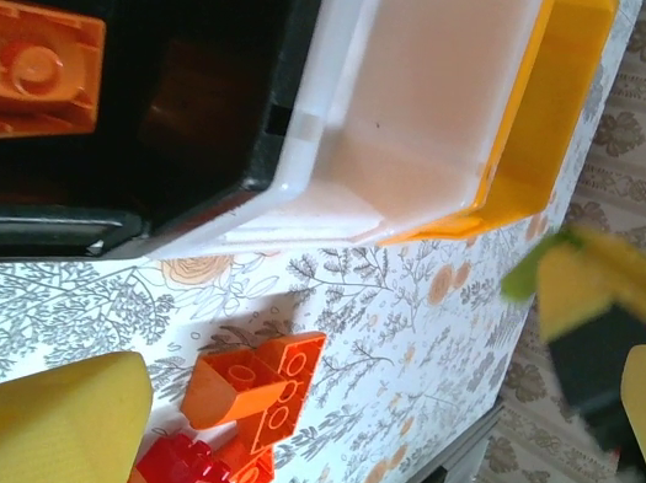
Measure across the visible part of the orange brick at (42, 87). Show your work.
Actual size ≈ 3.1 cm
Edge pixels: (42, 7), (42, 135)
Apparent size = 135 - 7 = 128 px
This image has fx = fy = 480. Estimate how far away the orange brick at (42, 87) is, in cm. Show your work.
Distance from the camera = focal length × actual size / apparent size = 480 × 3.1 / 128 = 11.6 cm
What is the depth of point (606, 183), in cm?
71.1
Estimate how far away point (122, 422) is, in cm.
8.5
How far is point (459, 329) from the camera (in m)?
0.50
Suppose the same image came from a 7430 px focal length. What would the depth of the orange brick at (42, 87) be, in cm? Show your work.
Distance from the camera = focal length × actual size / apparent size = 7430 × 3.1 / 128 = 179.9 cm
